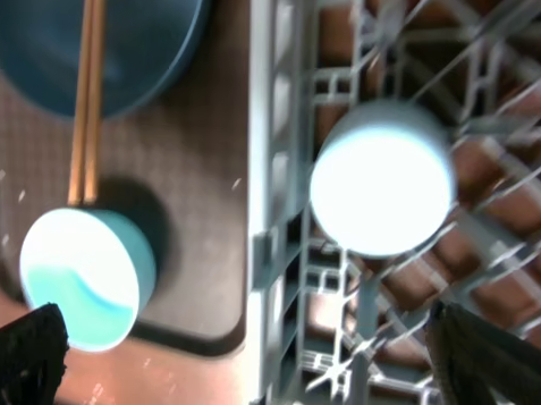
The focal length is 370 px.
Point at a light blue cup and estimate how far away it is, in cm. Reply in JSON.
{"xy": [381, 177], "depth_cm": 14.5}
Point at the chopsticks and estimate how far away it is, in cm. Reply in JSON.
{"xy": [87, 99], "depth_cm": 26.2}
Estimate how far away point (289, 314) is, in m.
0.278
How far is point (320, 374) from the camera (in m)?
0.277
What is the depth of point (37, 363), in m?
0.083
